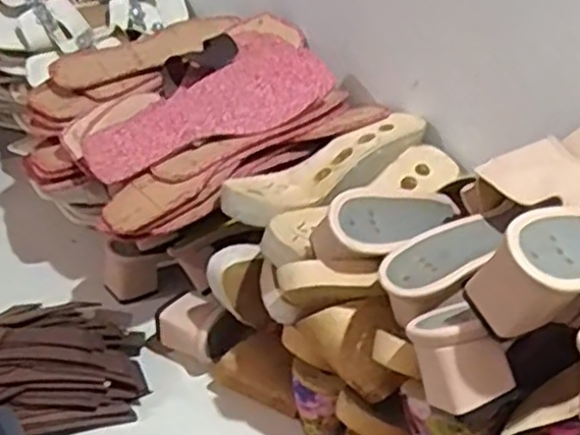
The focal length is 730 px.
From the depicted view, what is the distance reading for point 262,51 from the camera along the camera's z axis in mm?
851

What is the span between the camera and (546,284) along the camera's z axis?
0.40 meters

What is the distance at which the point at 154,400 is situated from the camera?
72.0cm

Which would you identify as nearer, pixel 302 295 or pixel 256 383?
pixel 302 295

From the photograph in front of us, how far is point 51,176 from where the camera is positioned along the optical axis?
775 millimetres

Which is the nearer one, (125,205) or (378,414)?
(378,414)

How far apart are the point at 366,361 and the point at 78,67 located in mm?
464

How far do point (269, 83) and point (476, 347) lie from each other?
1.365 feet

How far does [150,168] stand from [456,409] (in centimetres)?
40.9

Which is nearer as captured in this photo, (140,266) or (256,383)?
(256,383)

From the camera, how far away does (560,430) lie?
479mm

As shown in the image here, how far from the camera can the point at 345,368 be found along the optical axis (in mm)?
587

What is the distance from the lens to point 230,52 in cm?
83.1

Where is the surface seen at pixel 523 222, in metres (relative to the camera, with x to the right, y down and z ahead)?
(0.136, 0.003, 0.420)

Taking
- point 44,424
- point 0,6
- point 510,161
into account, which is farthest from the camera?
point 0,6

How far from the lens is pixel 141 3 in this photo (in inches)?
39.65

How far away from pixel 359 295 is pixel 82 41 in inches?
20.32

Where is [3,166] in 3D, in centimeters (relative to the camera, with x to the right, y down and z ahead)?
(-39.3, -6.7, 103.5)

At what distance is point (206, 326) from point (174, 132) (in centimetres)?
19.7

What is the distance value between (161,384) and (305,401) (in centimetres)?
16.6

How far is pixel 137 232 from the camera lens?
0.70 metres

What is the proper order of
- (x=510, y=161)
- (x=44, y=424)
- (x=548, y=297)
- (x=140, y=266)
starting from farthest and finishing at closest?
(x=140, y=266), (x=44, y=424), (x=510, y=161), (x=548, y=297)

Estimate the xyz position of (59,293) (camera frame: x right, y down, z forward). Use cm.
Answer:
(-26.5, 9.0, 85.1)
